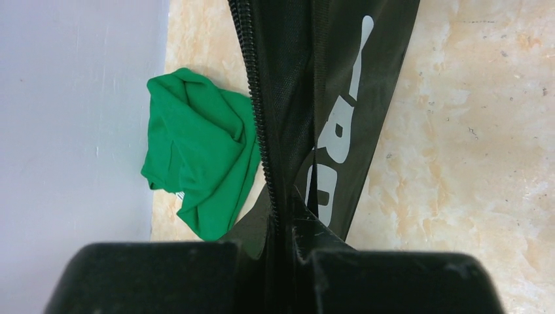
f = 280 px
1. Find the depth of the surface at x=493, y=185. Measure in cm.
22 centimeters.
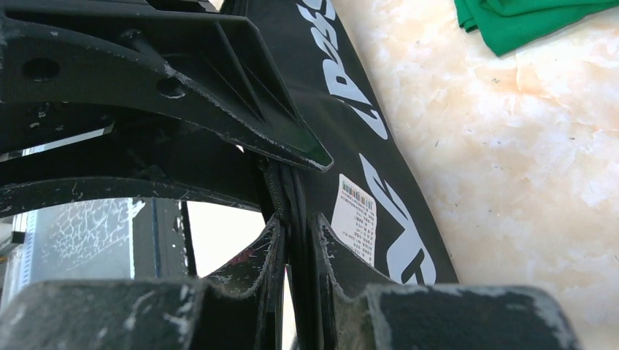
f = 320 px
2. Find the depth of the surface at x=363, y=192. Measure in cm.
19 centimeters.
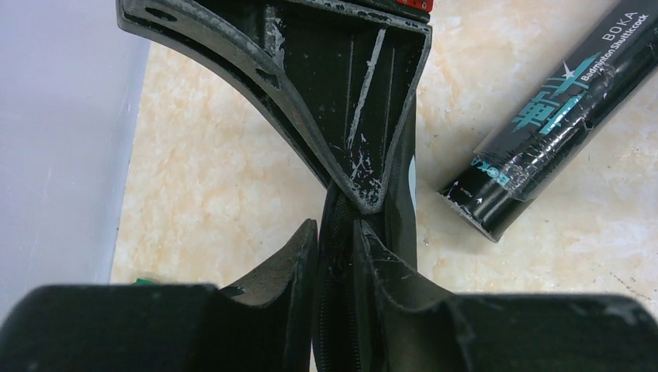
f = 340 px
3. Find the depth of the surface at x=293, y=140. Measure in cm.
15 centimeters.
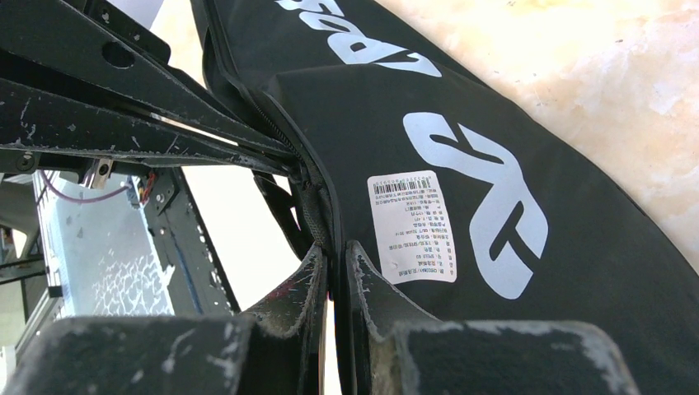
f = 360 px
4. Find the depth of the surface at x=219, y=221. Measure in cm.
50 centimeters.
